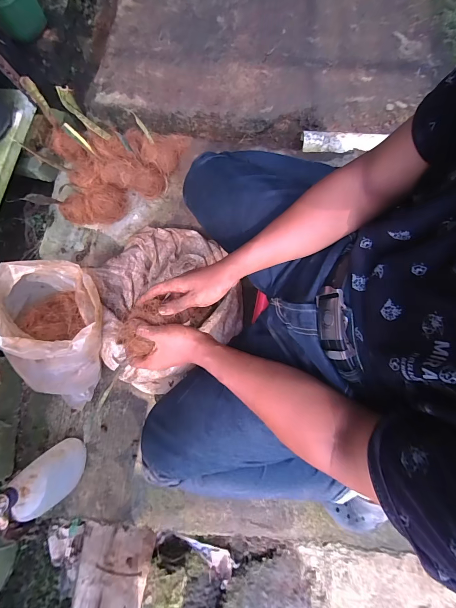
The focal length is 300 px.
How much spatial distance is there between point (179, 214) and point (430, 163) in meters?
0.651

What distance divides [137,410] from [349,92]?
3.688 feet

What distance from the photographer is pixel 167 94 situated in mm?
881

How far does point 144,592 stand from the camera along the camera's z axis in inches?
30.00

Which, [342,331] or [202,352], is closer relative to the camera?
[342,331]

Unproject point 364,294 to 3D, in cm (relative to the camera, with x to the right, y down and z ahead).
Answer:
(17.3, -2.1, 37.5)

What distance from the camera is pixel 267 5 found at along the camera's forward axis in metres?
0.930

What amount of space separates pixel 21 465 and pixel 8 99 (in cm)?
89.3

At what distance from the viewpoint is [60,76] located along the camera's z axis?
0.983m

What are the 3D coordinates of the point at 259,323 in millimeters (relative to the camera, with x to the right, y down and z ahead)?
(59, 21, 549)

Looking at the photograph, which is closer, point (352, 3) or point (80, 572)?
point (80, 572)

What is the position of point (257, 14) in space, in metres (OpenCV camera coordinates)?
(0.109, -1.088, 0.919)

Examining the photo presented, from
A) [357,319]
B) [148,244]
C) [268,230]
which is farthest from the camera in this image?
[148,244]

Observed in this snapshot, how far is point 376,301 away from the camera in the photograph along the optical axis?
357 millimetres

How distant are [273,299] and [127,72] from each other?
0.959 metres

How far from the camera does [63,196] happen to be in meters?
0.780

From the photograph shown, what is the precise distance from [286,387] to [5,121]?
89.3 centimetres

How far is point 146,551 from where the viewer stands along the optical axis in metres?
0.792

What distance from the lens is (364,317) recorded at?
1.224 ft

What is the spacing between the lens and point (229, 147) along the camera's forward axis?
0.871 meters

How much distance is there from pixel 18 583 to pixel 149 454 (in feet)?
1.791

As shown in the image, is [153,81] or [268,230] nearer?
[268,230]

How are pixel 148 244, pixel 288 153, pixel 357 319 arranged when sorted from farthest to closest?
pixel 288 153 > pixel 148 244 > pixel 357 319
